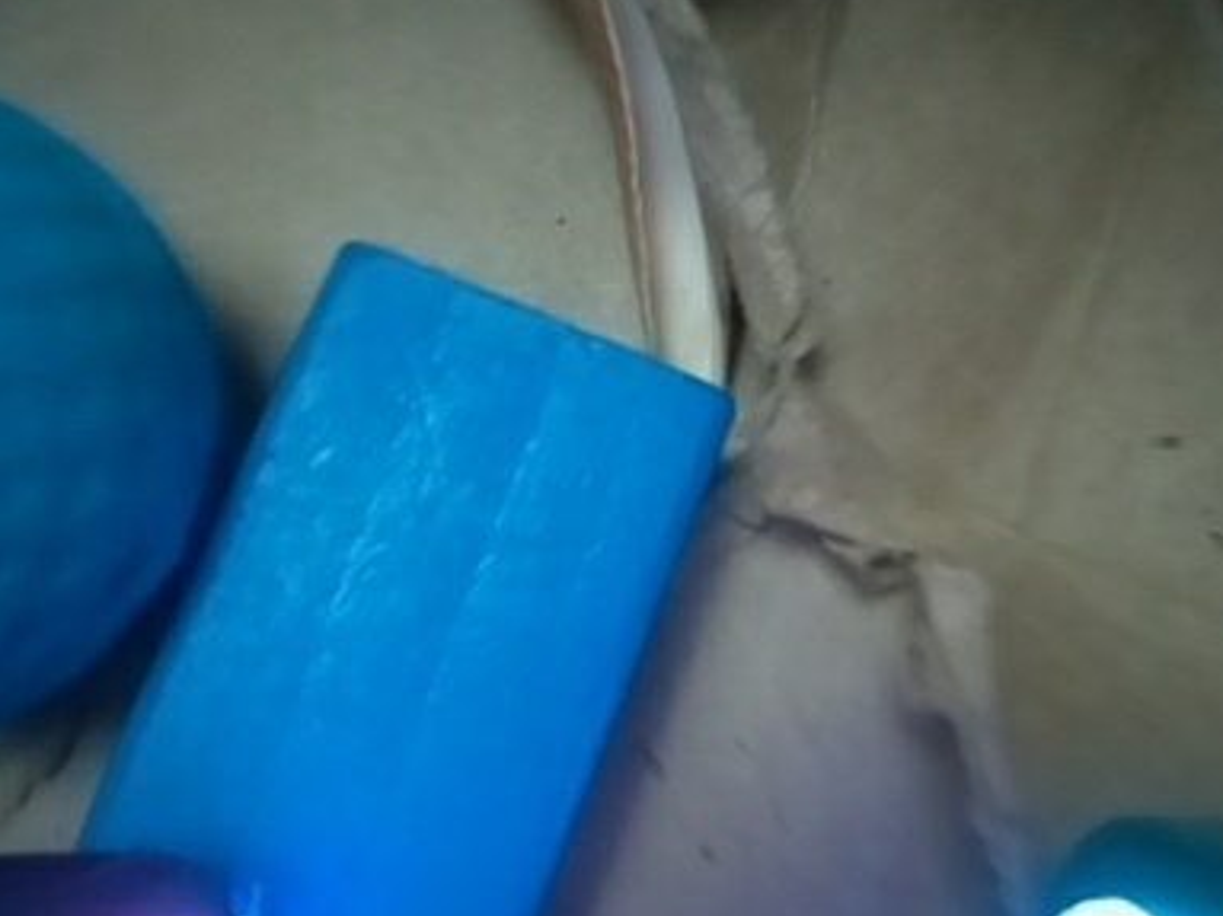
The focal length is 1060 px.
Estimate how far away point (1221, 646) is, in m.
0.082
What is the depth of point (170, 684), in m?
0.065
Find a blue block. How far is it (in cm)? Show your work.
Location: (391, 681)
Edges: (156, 677), (566, 839)
Size in the image = sqrt((566 - 156)^2 + (839 - 677)^2) = 441 px
Actual size ≈ 2.7 cm
Depth = focal length * actual size / size in the image = 1060 * 2.7 / 441 = 6.5 cm
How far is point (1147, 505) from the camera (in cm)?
8.4
